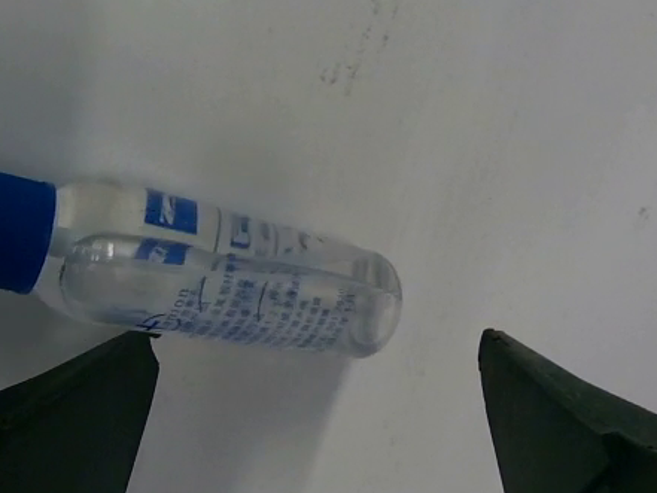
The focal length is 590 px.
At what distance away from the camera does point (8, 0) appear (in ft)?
0.374

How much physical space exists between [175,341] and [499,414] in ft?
0.293

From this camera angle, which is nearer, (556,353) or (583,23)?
(583,23)

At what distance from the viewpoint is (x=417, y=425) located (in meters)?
0.238

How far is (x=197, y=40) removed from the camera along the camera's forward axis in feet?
0.440

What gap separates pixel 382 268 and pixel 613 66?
0.113m

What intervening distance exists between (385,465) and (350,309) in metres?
0.112

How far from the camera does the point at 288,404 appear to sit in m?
0.196

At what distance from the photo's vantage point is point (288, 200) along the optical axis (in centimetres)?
16.3

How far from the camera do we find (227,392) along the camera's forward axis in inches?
7.12

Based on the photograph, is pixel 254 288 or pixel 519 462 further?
pixel 254 288

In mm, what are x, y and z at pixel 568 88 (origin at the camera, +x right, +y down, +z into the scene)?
(82, -54, 200)

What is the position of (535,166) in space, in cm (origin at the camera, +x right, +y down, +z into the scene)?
(7.4, -2.9, 20.7)

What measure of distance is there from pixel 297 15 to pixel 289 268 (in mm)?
62

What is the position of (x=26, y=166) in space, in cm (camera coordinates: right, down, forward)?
(-6.5, -1.7, 12.7)

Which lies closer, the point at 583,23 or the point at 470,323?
the point at 583,23

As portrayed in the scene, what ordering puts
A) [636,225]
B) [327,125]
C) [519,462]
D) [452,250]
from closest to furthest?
[519,462] → [327,125] → [452,250] → [636,225]

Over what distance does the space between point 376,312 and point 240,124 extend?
0.062m

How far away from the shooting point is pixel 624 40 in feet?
0.668

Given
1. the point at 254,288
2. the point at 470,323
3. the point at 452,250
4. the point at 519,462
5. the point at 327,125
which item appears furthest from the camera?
the point at 470,323

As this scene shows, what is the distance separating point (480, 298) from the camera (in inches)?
8.77

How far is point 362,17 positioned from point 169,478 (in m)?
0.149

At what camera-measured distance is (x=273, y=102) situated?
149 millimetres
